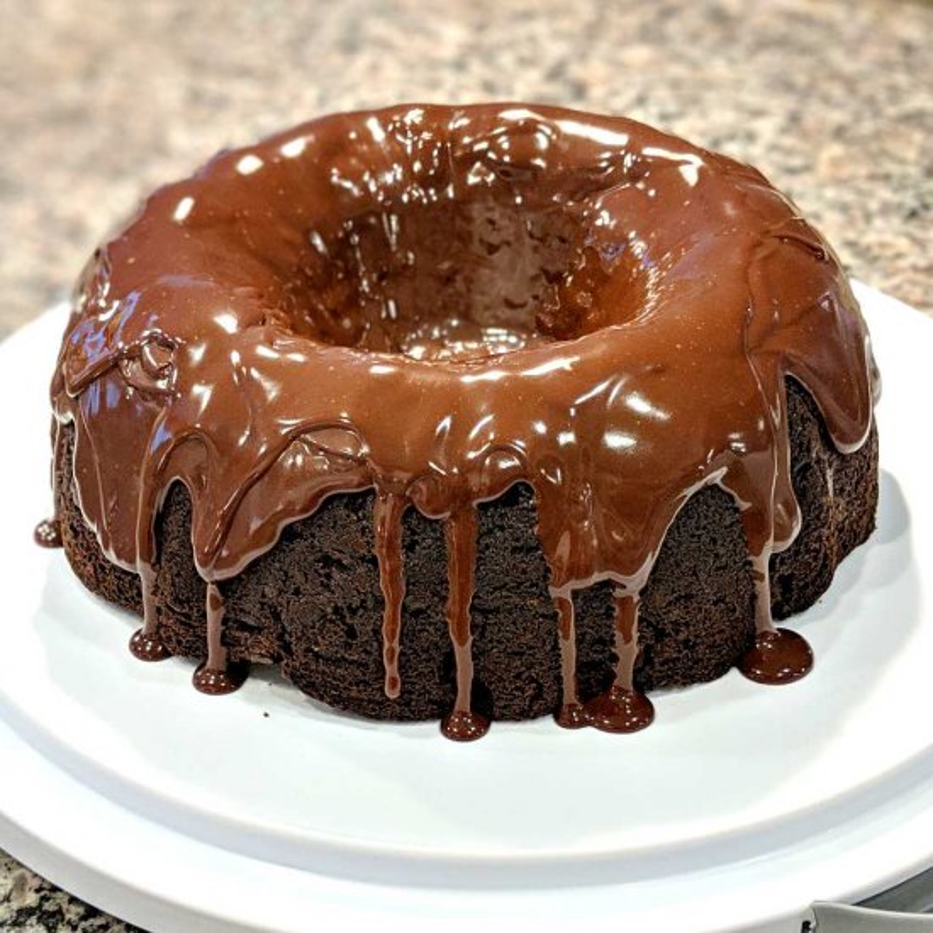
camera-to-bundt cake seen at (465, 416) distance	698 millimetres
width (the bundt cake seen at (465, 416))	245 millimetres
